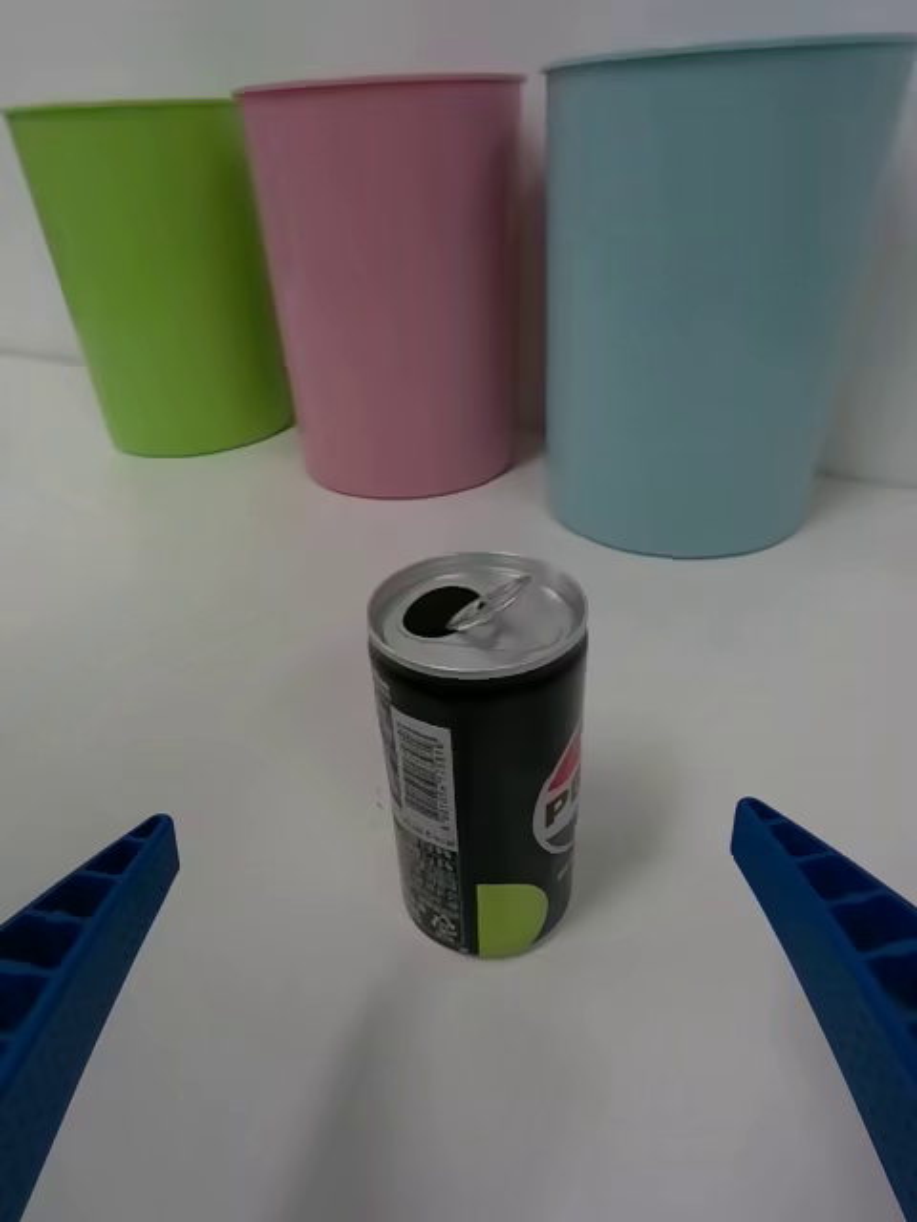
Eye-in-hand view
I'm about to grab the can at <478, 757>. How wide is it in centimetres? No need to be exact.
5 centimeters
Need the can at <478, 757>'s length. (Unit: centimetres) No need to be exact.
11 centimeters
